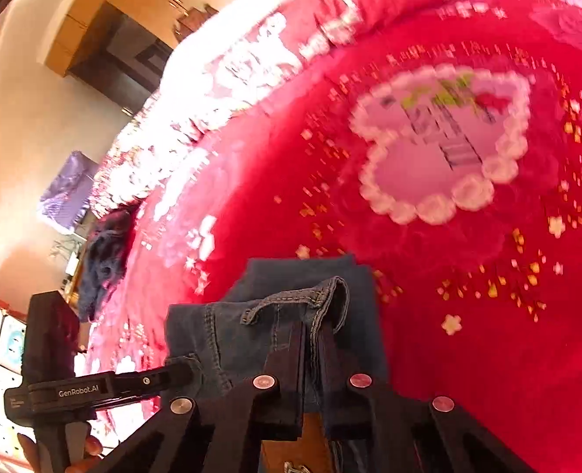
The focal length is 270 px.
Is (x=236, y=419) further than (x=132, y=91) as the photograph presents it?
No

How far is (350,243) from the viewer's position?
217 mm

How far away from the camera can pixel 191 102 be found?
1.925 feet

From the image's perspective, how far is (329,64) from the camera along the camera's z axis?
44.4 cm

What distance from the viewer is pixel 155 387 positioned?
163mm

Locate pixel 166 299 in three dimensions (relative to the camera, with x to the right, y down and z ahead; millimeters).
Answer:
(-201, 97, 393)

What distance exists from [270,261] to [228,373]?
0.329 feet

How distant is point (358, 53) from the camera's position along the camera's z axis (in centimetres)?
39.8

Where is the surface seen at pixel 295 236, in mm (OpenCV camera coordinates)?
(4, 0, 265)

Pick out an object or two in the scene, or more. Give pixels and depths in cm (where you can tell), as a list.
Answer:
- jeans (259,334): 15.8 cm
- dark blue garment (103,264): 69.8 cm
- wooden wardrobe (127,28)
- bedspread (521,351): 9.8 cm

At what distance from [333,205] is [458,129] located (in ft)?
0.463

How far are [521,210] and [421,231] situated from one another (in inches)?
3.11

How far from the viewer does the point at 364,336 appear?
0.146 m

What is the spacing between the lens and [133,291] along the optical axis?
1.784ft

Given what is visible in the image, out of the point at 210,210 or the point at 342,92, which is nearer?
the point at 342,92

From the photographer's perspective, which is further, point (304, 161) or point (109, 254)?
point (109, 254)

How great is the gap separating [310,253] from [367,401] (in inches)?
7.06

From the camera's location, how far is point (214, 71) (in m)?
0.530
